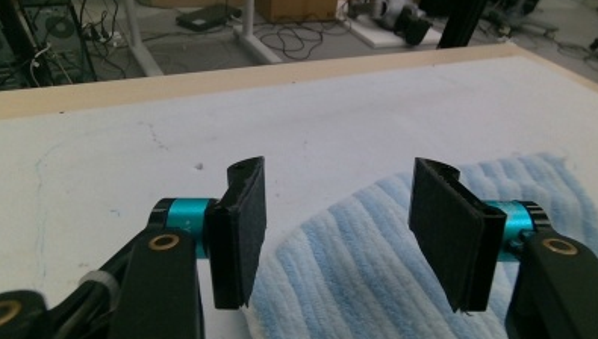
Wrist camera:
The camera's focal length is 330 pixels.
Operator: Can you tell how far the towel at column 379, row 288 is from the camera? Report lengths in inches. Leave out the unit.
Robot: 5.9
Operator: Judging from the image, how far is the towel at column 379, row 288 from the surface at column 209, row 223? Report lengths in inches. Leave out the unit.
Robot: 4.0
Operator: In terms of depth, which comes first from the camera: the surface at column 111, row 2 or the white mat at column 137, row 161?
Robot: white mat at column 137, row 161
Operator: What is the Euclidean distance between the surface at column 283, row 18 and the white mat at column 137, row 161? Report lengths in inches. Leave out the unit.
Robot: 84.3
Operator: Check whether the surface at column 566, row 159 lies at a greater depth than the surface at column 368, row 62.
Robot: No.
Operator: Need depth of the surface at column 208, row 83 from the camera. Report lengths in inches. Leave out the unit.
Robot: 13.0
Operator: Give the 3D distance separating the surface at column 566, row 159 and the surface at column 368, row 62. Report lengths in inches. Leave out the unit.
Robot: 9.6
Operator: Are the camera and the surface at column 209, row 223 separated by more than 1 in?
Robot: Yes.
